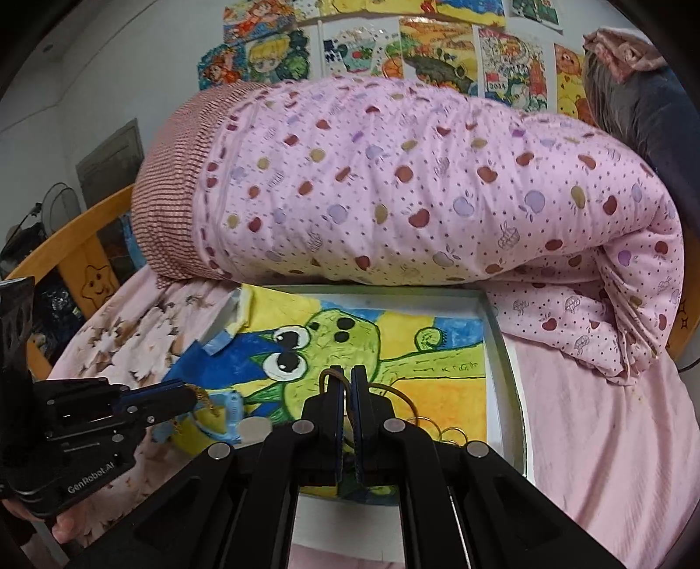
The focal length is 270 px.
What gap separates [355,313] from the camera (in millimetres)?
359

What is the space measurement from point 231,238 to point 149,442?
27.4cm

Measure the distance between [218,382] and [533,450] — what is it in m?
0.36

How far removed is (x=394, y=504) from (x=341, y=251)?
241 millimetres

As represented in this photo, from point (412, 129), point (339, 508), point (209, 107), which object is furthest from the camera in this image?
point (209, 107)

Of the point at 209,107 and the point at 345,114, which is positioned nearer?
the point at 345,114

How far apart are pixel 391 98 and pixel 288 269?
0.895 feet

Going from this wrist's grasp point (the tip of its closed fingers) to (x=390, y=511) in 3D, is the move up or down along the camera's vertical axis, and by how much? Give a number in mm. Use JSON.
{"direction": "down", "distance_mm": 137}

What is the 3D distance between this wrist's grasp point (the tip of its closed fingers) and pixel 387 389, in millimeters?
140

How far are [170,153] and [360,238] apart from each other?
39.7cm

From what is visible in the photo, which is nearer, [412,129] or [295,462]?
[295,462]

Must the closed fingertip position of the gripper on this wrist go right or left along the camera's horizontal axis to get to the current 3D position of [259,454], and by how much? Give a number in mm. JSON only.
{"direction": "left", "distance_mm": 27}

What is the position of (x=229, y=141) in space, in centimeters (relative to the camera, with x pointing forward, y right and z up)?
(31.8, -17.2, 24.3)

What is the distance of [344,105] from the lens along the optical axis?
0.934ft

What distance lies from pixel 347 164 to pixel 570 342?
337mm

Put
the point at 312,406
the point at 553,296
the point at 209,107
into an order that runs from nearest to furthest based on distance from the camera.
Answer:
the point at 312,406, the point at 553,296, the point at 209,107

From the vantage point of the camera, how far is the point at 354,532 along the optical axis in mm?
163

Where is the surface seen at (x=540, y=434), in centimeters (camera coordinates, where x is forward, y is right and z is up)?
(19.8, 20.0, -13.2)

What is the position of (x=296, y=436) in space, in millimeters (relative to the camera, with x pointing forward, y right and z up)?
(73, -14, -39)

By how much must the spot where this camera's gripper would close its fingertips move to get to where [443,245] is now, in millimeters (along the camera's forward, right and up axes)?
(99, 88, 90)

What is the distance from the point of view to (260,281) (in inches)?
15.26

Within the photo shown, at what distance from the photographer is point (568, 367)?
0.24 meters

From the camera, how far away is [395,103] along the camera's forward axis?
0.27m

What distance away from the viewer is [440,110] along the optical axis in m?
0.25

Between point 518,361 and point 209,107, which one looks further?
point 209,107

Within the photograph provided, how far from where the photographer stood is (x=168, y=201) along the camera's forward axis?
339 millimetres

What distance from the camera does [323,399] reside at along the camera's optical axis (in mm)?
95
